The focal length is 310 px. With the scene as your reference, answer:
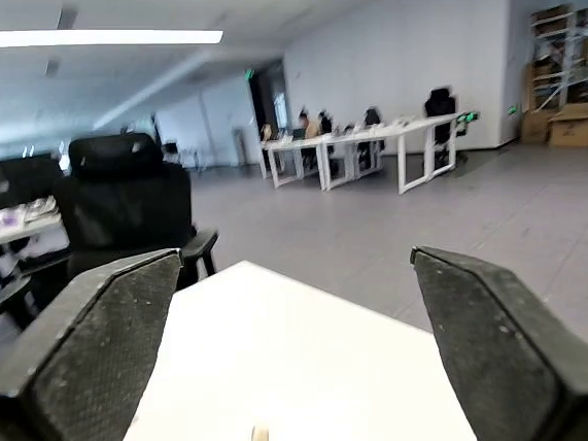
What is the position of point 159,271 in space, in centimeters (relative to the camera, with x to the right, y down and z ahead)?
(-3.7, 1.4, 8.7)

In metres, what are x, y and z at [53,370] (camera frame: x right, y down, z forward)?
(-0.041, 0.025, 0.052)

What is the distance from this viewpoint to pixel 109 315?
0.07 metres

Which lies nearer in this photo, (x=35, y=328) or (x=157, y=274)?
(x=35, y=328)

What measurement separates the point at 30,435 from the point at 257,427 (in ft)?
1.18

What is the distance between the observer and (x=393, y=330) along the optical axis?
450 millimetres

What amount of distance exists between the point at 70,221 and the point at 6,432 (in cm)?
143.8

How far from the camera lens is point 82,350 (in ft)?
0.19

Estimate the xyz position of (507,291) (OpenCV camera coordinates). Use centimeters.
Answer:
(4.3, 1.4, 6.2)

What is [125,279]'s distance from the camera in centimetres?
7.3

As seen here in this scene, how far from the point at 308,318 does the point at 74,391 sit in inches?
19.06

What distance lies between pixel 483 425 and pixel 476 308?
24 mm

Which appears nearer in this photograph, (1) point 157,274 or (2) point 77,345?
(2) point 77,345

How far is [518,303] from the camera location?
0.06 metres

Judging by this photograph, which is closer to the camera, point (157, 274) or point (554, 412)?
point (554, 412)

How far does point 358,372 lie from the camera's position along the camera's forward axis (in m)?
0.39

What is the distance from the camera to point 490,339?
0.200 feet

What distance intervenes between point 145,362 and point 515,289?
0.281ft

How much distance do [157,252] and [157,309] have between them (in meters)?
0.02

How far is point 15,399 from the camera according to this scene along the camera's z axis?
0.05 meters

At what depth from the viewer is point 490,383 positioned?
0.198 ft
